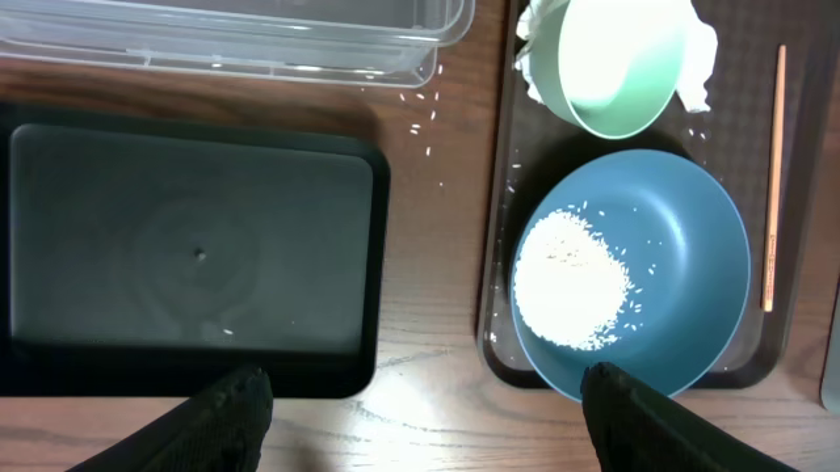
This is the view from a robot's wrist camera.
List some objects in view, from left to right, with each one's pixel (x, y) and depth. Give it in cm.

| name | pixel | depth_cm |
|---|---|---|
| black tray | [145, 257] | 30.4 |
| clear plastic container | [362, 42] | 24.7 |
| black tray | [536, 148] | 34.4 |
| white rice | [570, 290] | 36.0 |
| light green cup | [608, 68] | 34.3 |
| blue bowl | [681, 240] | 36.5 |
| white paper towel | [698, 63] | 35.6 |
| wooden chopstick | [777, 127] | 37.7 |

